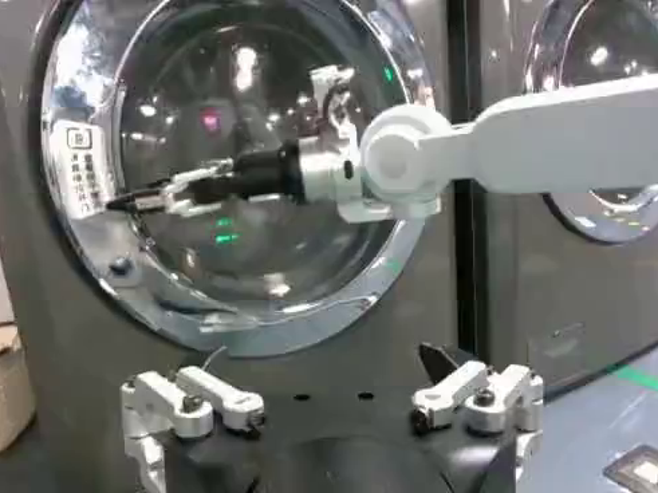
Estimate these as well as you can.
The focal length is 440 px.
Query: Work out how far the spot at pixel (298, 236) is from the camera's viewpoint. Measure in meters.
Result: It's roughly 0.639 m from the lens.
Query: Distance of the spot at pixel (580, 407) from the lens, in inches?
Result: 34.8 in, roughly.
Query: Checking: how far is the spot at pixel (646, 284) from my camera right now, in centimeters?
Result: It's roughly 103.9 cm from the lens.
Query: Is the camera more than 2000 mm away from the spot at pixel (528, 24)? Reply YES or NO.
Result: NO.
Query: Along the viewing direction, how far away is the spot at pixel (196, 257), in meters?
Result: 0.568 m from the camera.
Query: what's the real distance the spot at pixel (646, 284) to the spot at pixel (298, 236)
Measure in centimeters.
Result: The distance is about 86.9 cm.
